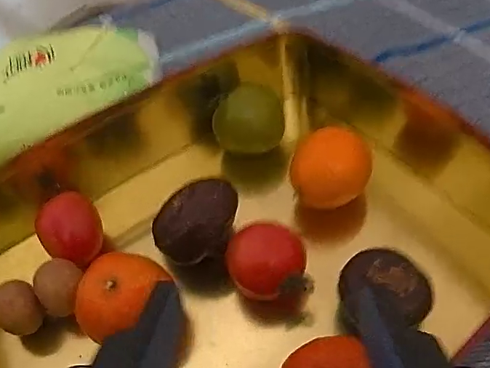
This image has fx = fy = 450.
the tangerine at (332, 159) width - 3.6cm
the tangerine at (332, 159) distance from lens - 19.3cm
